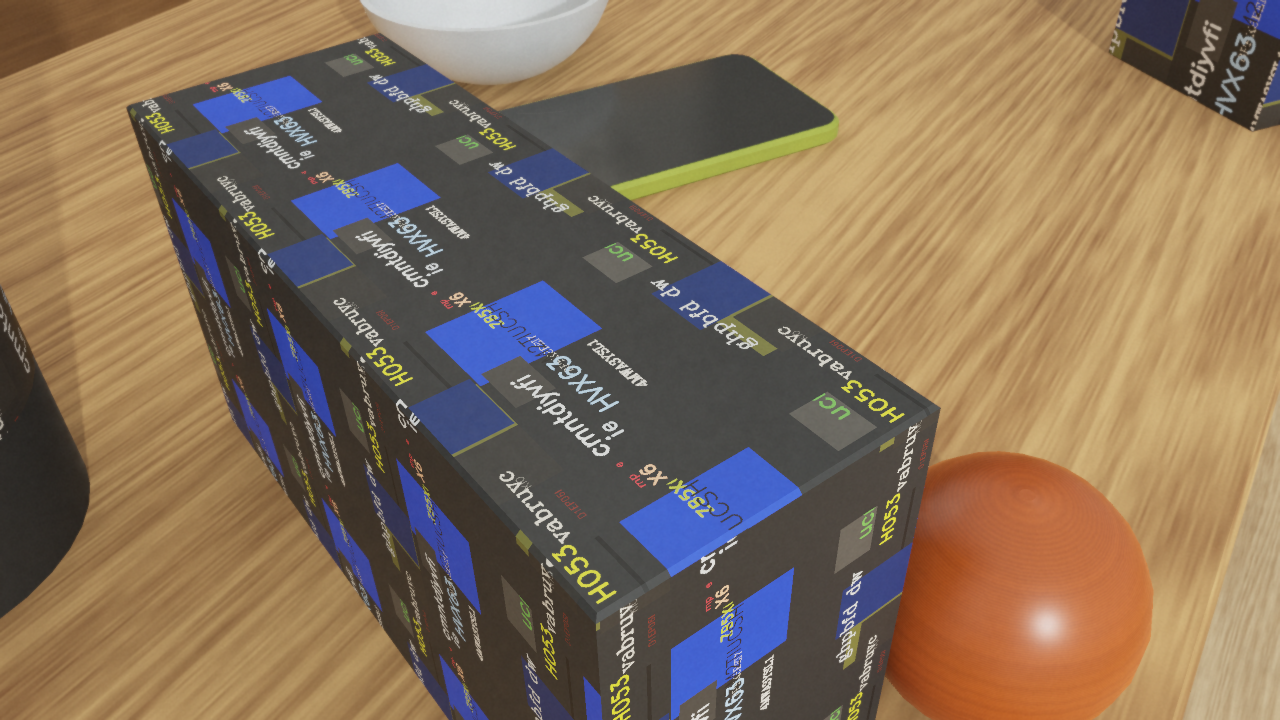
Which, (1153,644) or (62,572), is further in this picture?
(62,572)

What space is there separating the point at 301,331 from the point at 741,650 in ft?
0.316

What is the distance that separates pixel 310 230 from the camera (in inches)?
8.05

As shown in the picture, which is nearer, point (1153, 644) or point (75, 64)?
point (1153, 644)

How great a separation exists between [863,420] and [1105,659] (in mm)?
75

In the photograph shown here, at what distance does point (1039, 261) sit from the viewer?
0.361 meters

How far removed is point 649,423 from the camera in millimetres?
162

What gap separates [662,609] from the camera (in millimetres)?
144

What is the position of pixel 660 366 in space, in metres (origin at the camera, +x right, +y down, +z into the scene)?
(0.003, 0.001, 0.172)

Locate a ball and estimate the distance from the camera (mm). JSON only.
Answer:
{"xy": [1018, 595], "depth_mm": 194}

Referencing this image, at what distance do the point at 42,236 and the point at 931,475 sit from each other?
1.052ft

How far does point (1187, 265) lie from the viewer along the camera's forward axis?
0.358 metres

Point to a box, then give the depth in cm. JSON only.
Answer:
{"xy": [535, 405], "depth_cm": 16.6}

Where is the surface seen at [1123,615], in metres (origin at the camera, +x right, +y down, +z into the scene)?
(0.087, 0.046, 0.197)

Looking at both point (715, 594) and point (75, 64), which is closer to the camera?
point (715, 594)

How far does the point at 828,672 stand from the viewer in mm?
190

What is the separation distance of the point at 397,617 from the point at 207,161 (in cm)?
10.3

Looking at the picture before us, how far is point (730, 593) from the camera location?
0.502 feet

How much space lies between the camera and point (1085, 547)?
0.648 ft
